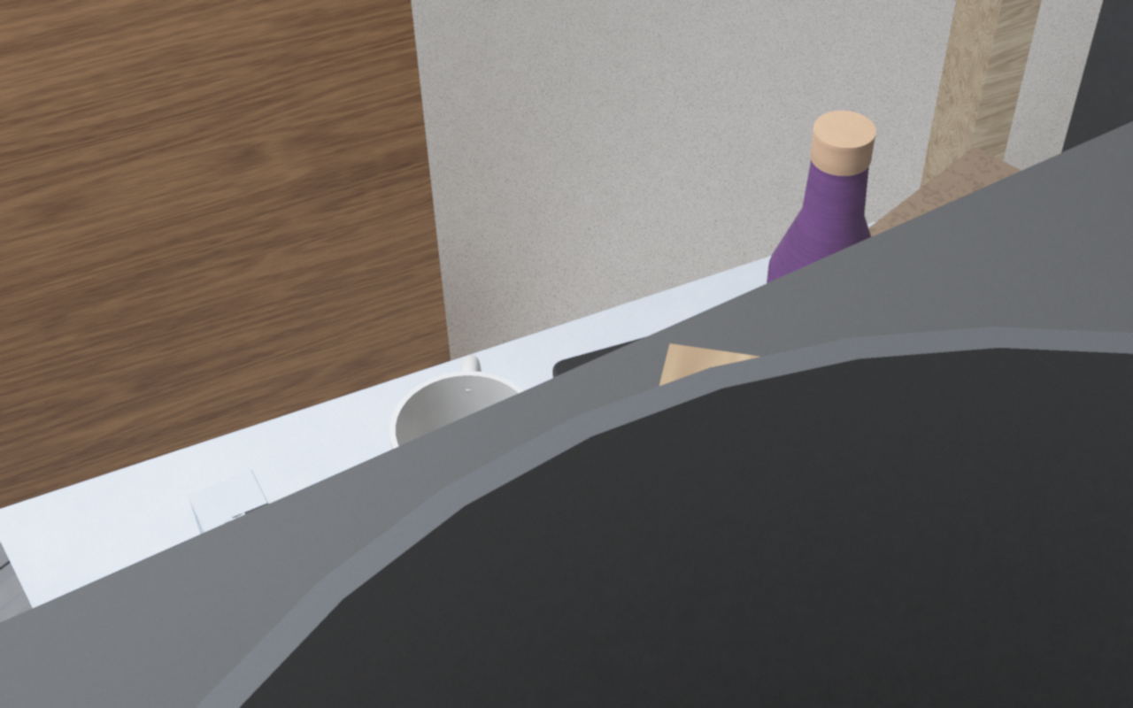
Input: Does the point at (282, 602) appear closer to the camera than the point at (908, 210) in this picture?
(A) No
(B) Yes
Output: (B)
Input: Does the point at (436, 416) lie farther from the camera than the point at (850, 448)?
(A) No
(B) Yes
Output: (B)
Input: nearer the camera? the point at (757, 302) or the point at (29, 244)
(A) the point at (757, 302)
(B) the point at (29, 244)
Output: (A)
